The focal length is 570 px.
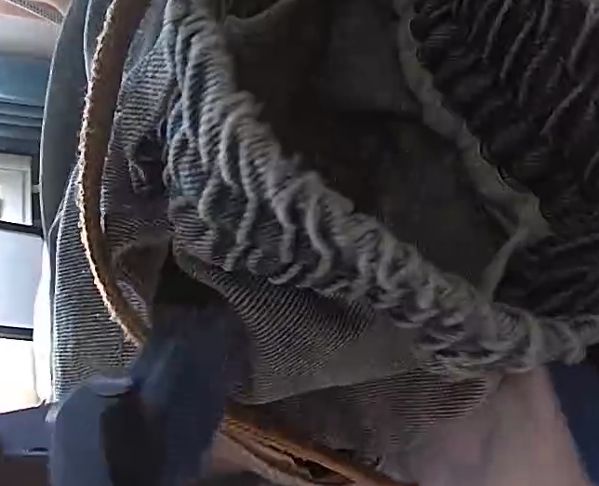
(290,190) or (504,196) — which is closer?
(290,190)

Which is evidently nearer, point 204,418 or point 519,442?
point 204,418

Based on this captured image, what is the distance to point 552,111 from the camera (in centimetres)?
9.3

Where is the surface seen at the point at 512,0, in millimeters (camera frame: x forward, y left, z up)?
(94, -40, 45)

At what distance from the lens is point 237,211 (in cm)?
8.1

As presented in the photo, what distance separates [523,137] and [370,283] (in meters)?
0.043

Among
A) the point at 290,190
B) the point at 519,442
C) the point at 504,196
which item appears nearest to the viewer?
the point at 290,190

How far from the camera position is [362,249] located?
7.6 cm

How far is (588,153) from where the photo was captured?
9.0 cm

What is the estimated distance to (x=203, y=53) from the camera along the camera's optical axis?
3.01 inches

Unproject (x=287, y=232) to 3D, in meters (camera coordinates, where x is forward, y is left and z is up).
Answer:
(0.079, 0.002, 0.001)

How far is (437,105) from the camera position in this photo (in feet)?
0.338

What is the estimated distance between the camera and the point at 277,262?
0.274 feet

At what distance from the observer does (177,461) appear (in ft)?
0.264

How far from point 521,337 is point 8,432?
0.079 metres

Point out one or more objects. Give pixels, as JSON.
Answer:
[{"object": "brown belt", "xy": [106, 93]}]

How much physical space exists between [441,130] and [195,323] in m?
0.057

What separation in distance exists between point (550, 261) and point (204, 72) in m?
0.063
